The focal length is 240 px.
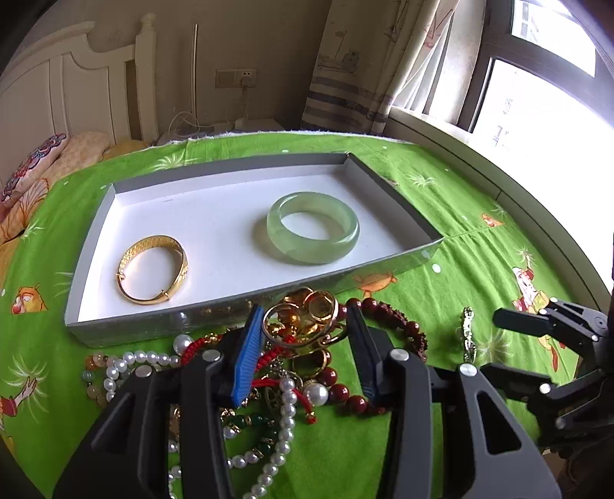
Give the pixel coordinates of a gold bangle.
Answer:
[154,271]

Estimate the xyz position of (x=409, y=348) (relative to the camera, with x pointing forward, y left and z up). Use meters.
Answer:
(0.140, -0.071, -0.065)

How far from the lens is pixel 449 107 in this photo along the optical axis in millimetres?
649

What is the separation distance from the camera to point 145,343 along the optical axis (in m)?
0.116

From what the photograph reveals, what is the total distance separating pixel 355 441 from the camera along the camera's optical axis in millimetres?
97

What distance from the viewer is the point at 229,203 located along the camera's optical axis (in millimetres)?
221

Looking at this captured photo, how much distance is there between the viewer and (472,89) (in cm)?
57.9

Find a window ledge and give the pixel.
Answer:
(480,161)

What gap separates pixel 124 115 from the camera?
24.62 inches

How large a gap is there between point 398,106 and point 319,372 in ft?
2.482

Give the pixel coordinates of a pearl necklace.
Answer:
(284, 422)

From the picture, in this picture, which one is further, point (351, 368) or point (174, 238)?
point (174, 238)

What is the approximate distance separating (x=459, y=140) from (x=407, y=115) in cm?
17.9

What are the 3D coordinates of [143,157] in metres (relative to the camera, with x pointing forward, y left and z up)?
(0.286, 0.254, 0.150)

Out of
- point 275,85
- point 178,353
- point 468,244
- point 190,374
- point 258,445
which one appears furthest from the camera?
point 275,85

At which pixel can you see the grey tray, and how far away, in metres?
(238,307), 0.126 metres

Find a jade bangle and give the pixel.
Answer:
(313, 234)

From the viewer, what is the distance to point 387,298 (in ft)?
0.561

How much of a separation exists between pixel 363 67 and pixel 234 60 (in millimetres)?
523

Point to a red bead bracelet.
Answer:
[388,323]

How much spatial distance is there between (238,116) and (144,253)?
0.960 meters

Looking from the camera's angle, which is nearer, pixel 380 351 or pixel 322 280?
pixel 380 351

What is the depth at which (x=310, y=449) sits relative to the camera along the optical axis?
93 mm
